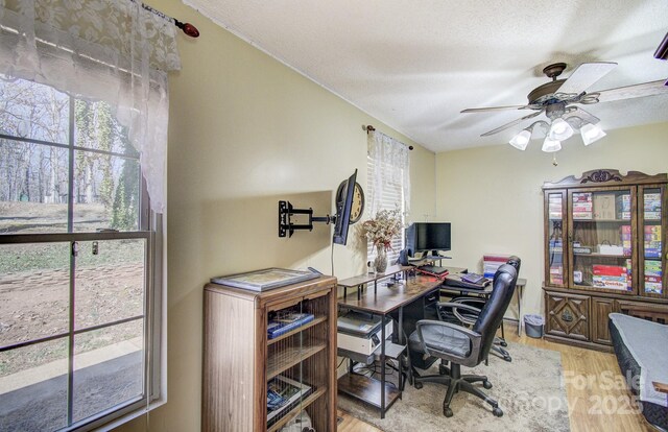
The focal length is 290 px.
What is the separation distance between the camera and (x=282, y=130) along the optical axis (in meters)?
2.05

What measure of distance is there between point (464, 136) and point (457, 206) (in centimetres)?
119

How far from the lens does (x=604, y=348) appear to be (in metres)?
3.25

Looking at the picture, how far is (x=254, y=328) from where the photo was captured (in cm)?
134

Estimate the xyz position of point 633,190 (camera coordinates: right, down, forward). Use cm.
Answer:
(326, -28, 321)

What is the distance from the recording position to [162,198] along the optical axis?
133cm

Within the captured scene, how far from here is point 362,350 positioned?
2.18 meters

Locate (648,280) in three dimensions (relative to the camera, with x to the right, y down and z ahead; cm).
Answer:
(336, 69, 314)

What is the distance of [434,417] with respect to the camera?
2.16 meters

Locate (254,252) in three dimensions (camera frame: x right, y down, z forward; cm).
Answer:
(-50, 23, 185)

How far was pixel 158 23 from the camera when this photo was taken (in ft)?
4.44

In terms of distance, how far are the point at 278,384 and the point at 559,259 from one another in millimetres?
3656

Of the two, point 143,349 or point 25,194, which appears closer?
point 25,194

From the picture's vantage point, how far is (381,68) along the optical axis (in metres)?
2.15

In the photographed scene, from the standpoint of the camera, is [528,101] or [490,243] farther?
[490,243]

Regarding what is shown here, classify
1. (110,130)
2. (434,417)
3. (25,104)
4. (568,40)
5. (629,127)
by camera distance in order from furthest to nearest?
(629,127) > (434,417) > (568,40) > (110,130) > (25,104)

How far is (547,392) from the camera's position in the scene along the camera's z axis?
8.14 feet

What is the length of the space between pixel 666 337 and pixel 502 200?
2172 mm

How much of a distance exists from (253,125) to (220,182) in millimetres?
441

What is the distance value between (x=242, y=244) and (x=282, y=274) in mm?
308

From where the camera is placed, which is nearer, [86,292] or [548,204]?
[86,292]

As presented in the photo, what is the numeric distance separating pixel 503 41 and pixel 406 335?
2.40m

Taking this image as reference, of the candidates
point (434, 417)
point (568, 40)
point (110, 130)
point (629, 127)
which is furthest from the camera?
point (629, 127)
